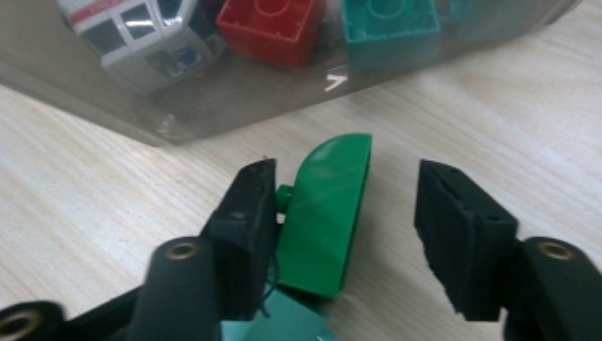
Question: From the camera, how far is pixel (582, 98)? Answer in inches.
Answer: 5.1 in

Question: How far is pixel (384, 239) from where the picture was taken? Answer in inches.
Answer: 5.0 in

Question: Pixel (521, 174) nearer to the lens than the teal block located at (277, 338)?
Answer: No

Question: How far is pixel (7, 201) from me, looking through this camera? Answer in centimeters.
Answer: 15.4 cm

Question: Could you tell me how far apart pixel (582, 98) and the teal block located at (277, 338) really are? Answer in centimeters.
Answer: 13.8 cm

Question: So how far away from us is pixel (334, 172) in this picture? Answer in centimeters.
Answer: 10.5 cm

